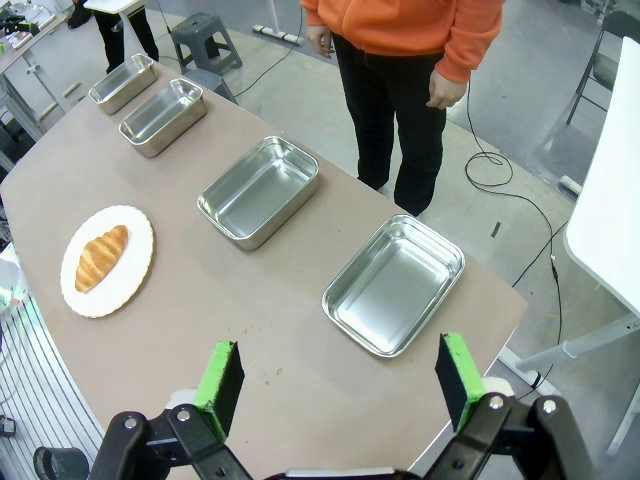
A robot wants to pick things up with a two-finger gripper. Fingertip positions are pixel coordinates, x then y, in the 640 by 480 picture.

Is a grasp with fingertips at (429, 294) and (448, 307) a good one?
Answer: Yes

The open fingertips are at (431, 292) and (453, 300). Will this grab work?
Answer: Yes

